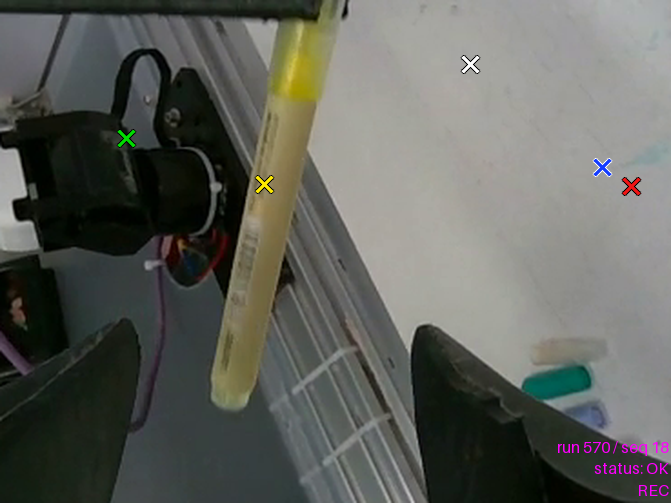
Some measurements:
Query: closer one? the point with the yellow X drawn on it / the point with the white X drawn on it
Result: The point with the yellow X drawn on it.
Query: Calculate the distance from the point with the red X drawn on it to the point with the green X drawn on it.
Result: About 30.7 cm.
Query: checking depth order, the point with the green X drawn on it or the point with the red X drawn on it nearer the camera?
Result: The point with the red X drawn on it.
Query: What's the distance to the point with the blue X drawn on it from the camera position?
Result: About 31.3 cm.
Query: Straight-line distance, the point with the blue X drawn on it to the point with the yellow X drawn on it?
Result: About 20.9 cm.
